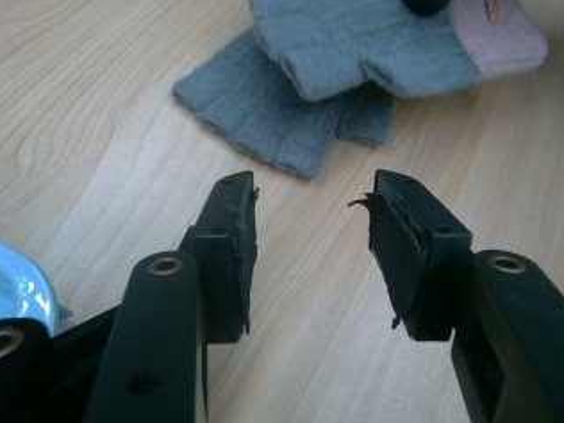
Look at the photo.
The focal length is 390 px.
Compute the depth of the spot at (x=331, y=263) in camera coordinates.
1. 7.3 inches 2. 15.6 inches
1. 7.3 inches
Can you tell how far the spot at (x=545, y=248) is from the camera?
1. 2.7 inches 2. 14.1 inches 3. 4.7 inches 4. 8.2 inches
4. 8.2 inches
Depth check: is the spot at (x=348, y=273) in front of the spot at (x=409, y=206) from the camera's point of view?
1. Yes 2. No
2. No
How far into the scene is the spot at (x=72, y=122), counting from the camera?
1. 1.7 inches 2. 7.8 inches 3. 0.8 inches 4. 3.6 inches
2. 7.8 inches
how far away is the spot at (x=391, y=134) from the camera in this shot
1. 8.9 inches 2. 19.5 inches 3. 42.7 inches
1. 8.9 inches
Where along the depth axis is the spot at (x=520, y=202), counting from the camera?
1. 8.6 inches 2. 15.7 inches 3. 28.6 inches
1. 8.6 inches
